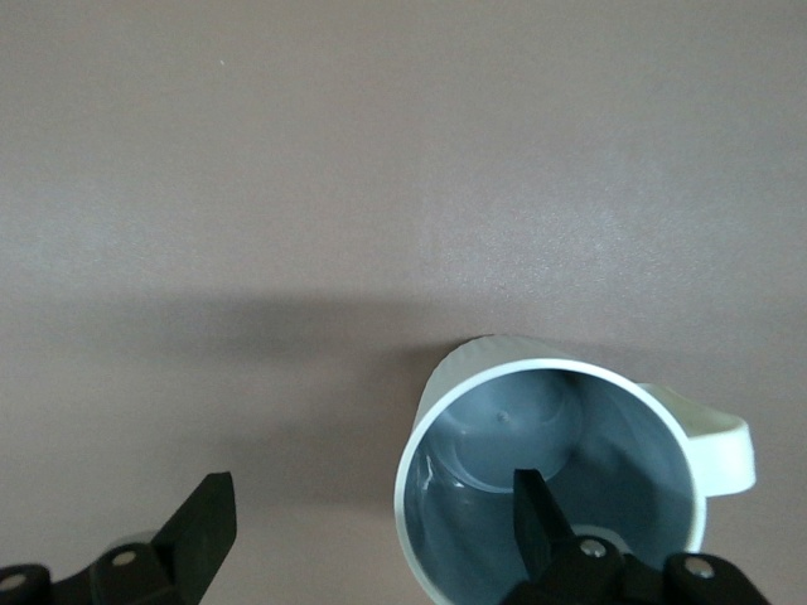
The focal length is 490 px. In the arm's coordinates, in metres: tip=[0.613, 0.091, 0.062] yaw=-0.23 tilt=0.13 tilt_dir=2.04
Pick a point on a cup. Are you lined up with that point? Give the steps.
Cup: at (555, 430)
Spot straight below the gripper: (394, 430)
Error right in the picture ≈ 0.073 m
Error up in the picture ≈ 0.002 m
Picture right, in the arm's axes = (cos(yaw), sin(yaw)) = (cos(-0.23), sin(-0.23)) = (0.974, -0.228)
Picture up, in the arm's axes = (-sin(yaw), cos(yaw)) = (0.228, 0.974)
Move = error right * picture right + error up * picture up = 0.073 * (0.974, -0.228) + 0.002 * (0.228, 0.974) = (0.072, -0.015) m
Goal = tip + move = (0.613, 0.091) + (0.072, -0.015) = (0.685, 0.076) m
Length of the move = sqrt(0.072^2 + (-0.015)^2) = 0.074 m
Lined up (within 0.02 m)? 0.074 >= 0.02, so no
